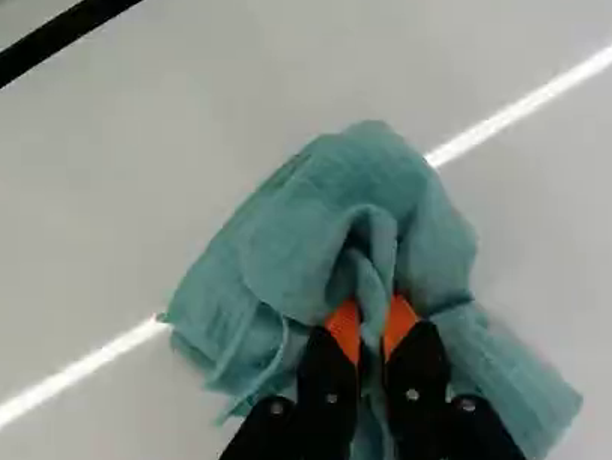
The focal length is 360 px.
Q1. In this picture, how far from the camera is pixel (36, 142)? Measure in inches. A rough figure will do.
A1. 12 inches

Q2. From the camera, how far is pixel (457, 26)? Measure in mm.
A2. 248 millimeters

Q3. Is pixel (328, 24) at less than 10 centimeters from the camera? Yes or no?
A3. no

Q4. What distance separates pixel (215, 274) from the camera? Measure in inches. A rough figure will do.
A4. 8 inches

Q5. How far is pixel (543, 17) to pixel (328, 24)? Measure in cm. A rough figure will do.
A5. 15 centimeters

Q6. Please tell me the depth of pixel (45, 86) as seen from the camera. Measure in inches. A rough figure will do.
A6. 13 inches

